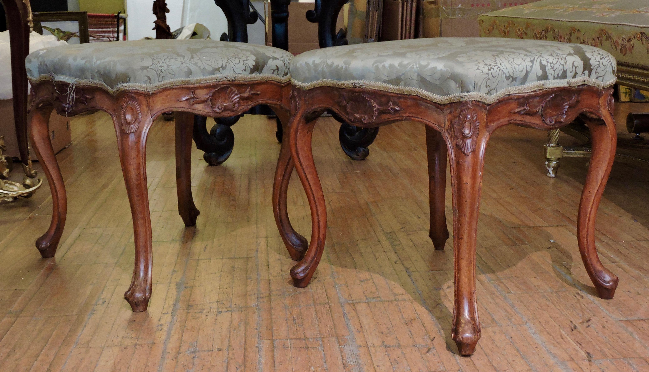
> Looking at this photo, what's the depth of the green upholstered cushion @ 454,66 in feet? A rough figure will do. Leave out the unit.
5
> How far is the curved leg foot @ 466,219 from where the picture was taken in feet? A rough figure will do. Leave out the unit.
5
> Estimate how far from the lens the carved wooden ornament @ 221,98 is. Give it in feet. A rough figure will do. Leave out the unit.
5
> Report the longest visible dimension of the green upholstered cushion @ 454,66. Give it in feet. A rough figure will do. Leave out the unit.
2
